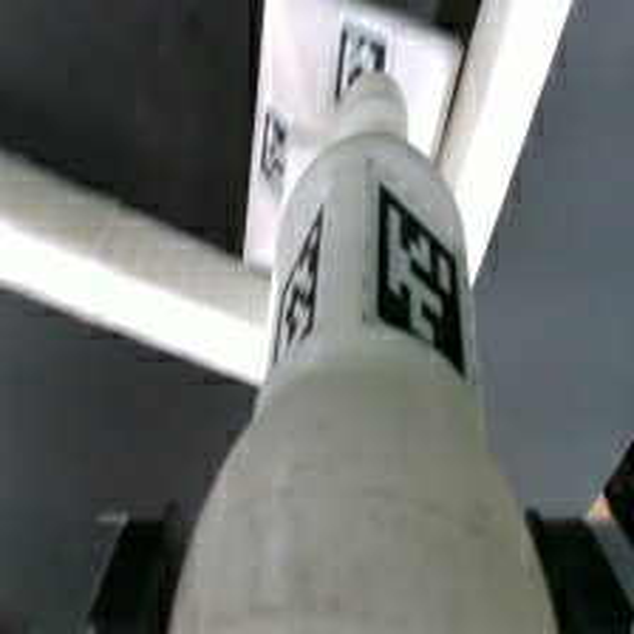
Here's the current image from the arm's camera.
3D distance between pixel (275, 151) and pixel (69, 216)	9.8 centimetres
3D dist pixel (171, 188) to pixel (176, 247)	2.1 centimetres
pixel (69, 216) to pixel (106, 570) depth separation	12.6 centimetres
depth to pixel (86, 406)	28.3 centimetres
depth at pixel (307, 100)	19.8 centimetres
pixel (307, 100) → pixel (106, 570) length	14.4 centimetres
